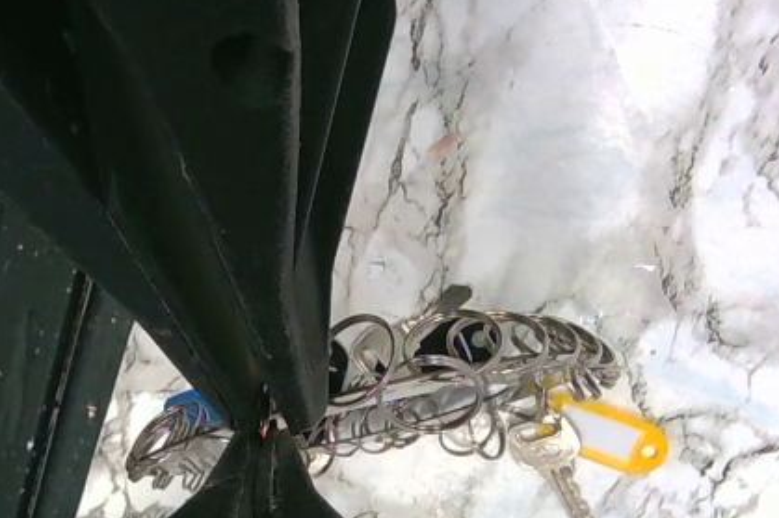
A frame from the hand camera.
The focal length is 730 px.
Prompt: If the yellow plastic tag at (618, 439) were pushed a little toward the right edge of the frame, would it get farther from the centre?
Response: yes

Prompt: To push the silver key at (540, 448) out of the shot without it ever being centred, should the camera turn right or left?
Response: left

